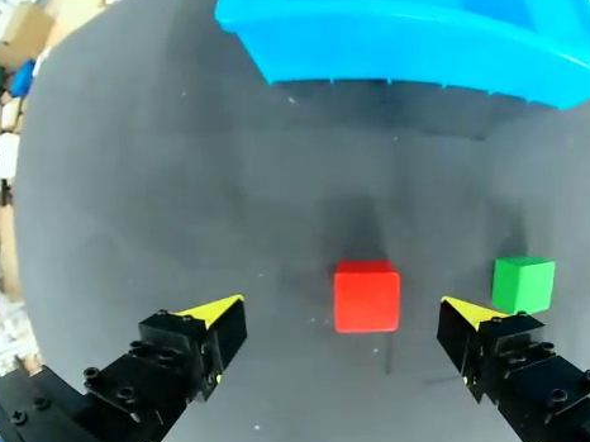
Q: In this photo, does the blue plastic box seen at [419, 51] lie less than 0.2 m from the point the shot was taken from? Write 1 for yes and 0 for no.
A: 1
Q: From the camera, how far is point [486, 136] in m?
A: 0.126 m
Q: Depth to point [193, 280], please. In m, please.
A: 0.160 m
